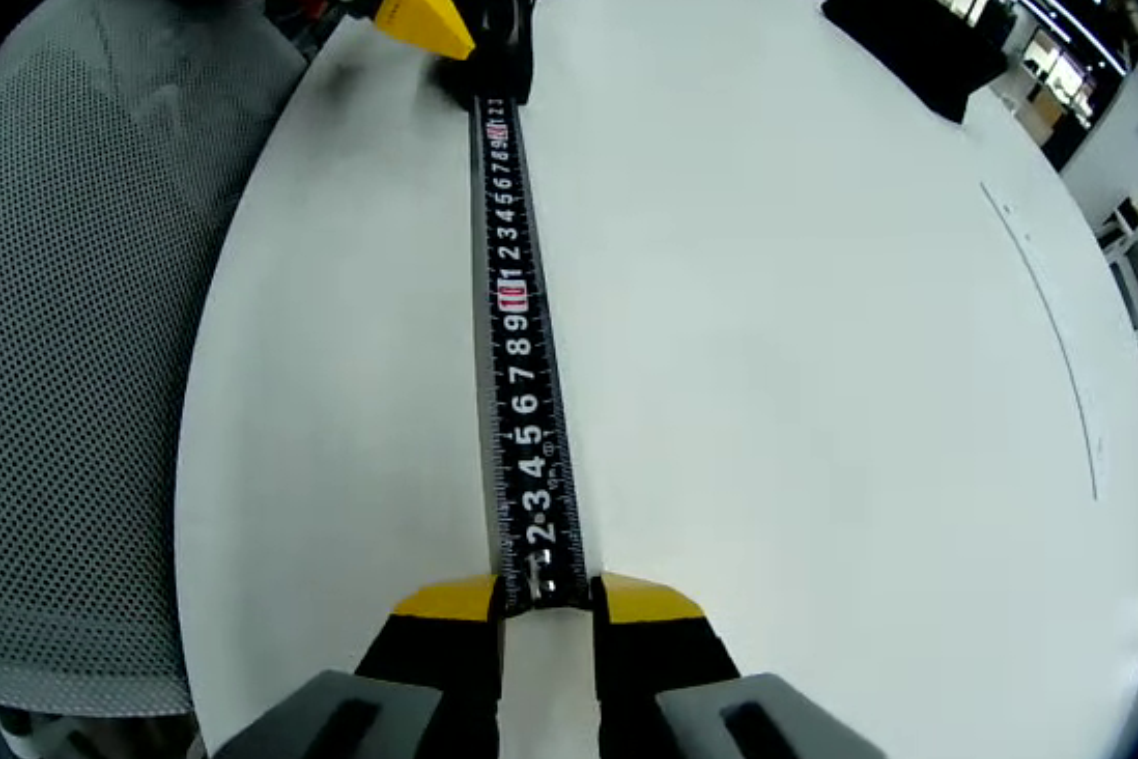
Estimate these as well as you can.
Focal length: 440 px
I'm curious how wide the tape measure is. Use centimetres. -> 2.4 cm
